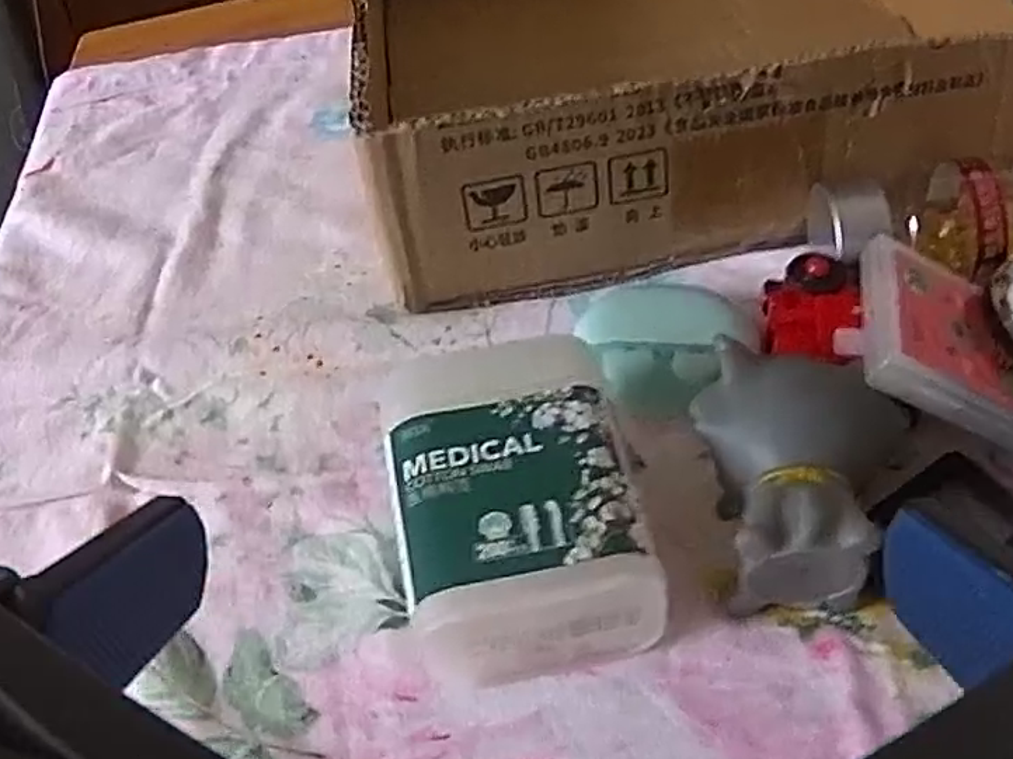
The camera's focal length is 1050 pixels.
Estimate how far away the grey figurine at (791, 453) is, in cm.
28.6
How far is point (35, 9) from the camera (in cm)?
114.3
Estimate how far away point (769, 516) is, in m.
0.251
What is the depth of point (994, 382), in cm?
28.4
